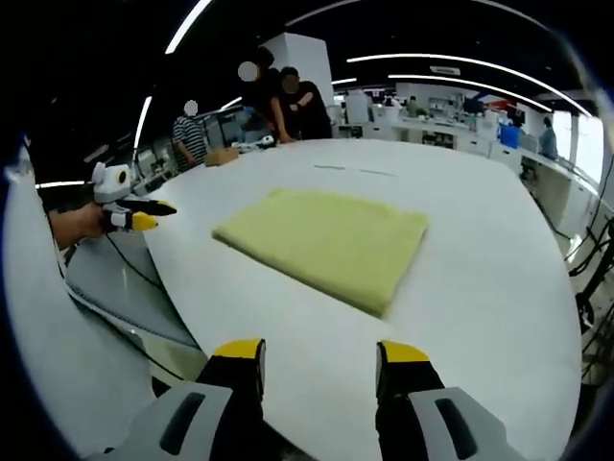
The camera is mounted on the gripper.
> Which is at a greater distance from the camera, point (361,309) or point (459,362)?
point (361,309)
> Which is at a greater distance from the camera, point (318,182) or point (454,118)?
point (454,118)
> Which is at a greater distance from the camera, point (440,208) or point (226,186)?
point (226,186)
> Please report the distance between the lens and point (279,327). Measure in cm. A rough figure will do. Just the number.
19
